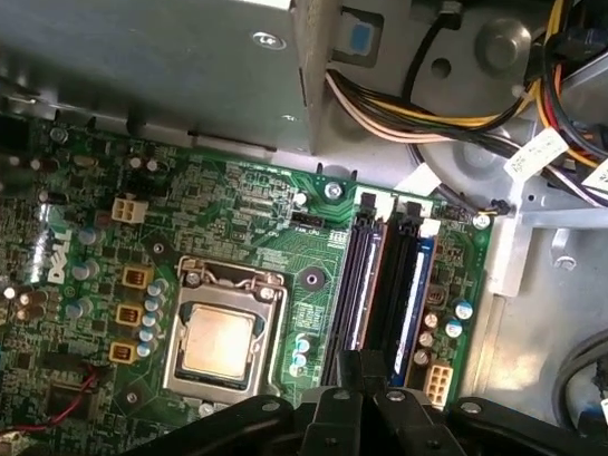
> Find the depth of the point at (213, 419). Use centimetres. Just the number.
10.3
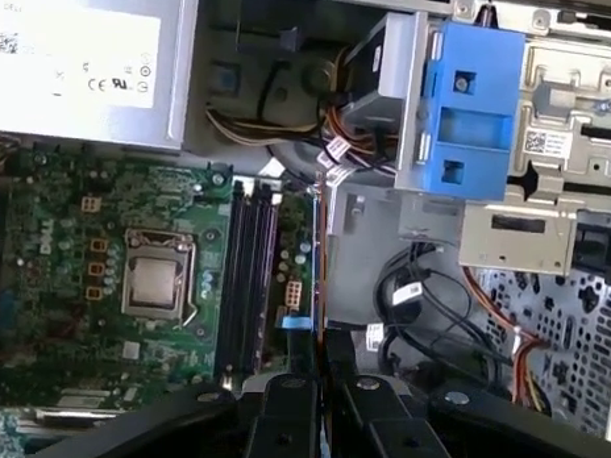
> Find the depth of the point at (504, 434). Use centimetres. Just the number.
10.1
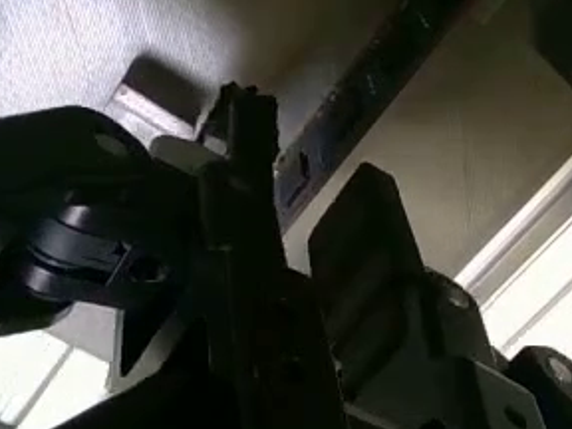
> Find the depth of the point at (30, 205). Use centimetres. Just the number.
9.4
